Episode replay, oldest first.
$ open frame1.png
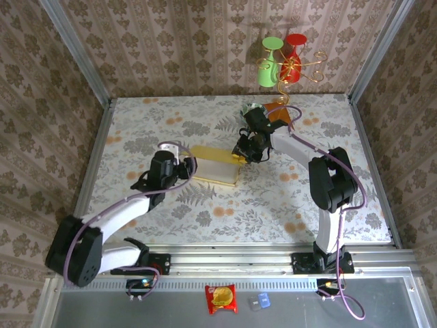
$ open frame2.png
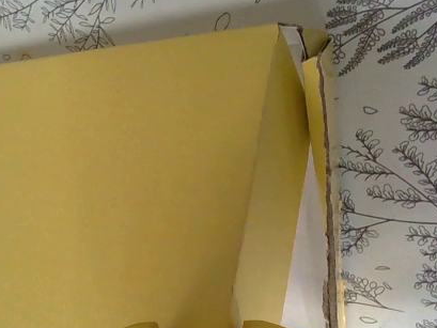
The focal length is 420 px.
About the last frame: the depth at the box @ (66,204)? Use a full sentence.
The box @ (66,204) lies at roughly 124 millimeters from the camera.

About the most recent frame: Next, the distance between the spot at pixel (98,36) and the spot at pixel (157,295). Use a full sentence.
The spot at pixel (98,36) and the spot at pixel (157,295) are 117 millimeters apart.

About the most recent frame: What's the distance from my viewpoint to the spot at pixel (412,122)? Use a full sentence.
The camera sees the spot at pixel (412,122) at a depth of 130 millimeters.

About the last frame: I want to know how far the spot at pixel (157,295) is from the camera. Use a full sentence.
The camera depth at the spot at pixel (157,295) is 99 millimeters.

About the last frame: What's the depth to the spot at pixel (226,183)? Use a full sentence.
The spot at pixel (226,183) sits 102 millimeters from the camera.

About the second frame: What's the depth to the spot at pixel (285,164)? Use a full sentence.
The spot at pixel (285,164) sits 122 millimeters from the camera.

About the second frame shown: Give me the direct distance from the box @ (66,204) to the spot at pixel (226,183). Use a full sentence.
In the real scene, the box @ (66,204) and the spot at pixel (226,183) are separated by 53 millimeters, point to point.

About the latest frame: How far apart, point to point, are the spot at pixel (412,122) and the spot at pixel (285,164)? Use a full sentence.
Taking depth into account, the spot at pixel (412,122) and the spot at pixel (285,164) are 42 millimeters apart.

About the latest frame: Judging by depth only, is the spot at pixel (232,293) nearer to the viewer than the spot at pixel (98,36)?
Yes

